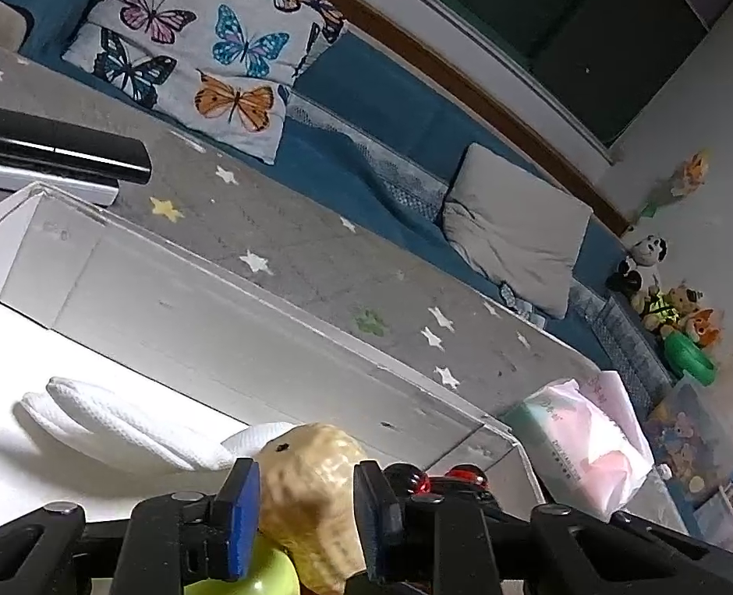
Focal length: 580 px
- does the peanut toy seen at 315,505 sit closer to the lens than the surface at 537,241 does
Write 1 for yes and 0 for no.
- 1
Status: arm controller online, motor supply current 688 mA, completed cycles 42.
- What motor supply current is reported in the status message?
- 688 mA
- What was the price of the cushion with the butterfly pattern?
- The price of the cushion cannot be determined from the photo.
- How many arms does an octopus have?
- Eight arms
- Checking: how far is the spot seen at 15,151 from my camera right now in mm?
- 273 millimetres.
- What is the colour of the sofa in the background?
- The sofa is blue.
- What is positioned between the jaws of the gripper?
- A tan, bumpy, peanut-like object
